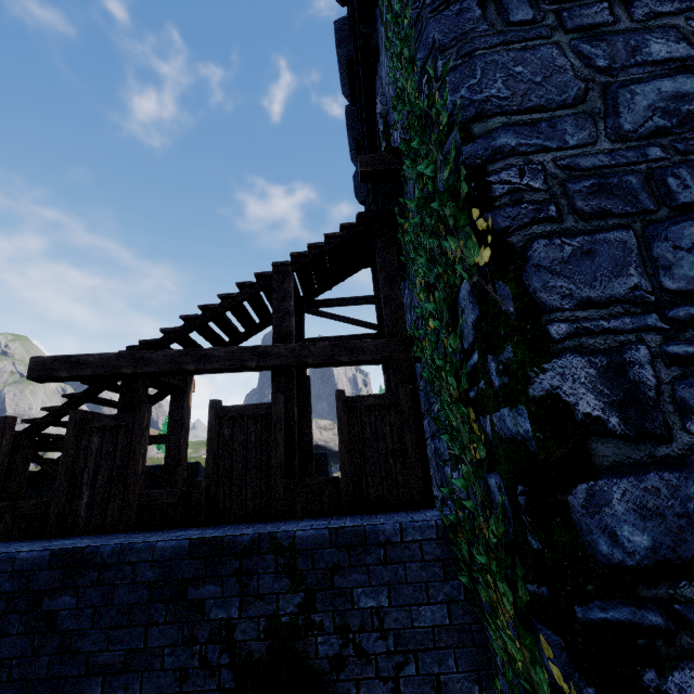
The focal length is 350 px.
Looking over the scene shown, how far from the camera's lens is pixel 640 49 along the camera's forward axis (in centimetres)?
277

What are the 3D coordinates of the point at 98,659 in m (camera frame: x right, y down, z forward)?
(-2.44, 3.07, 3.41)

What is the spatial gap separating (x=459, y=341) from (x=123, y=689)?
4.56 m

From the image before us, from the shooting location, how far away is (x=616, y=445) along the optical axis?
188 centimetres

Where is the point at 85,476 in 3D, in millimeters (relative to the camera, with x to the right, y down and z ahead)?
(-3700, 1831, 4902)

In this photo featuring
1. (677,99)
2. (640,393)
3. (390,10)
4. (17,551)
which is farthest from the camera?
(390,10)

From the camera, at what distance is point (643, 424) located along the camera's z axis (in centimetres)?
190

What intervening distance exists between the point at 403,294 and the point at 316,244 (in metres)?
2.50

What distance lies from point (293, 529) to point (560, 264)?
3.56 meters

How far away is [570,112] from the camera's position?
265cm

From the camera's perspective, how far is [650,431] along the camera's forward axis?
6.19 feet

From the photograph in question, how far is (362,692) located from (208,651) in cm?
153

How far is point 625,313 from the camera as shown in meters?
2.11

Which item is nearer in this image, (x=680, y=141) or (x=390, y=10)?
(x=680, y=141)

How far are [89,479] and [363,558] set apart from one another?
402 centimetres

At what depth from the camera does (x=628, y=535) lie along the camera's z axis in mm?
1746

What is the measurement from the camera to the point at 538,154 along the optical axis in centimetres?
256

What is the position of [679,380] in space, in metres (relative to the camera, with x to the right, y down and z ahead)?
(1.87, 0.19, 1.95)

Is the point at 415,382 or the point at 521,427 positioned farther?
the point at 415,382

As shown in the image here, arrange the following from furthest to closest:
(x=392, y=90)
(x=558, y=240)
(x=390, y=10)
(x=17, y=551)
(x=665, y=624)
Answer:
(x=392, y=90), (x=390, y=10), (x=17, y=551), (x=558, y=240), (x=665, y=624)

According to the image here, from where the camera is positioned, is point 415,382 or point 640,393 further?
point 415,382

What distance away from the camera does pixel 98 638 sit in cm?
347

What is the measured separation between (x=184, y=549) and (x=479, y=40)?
5.67 m
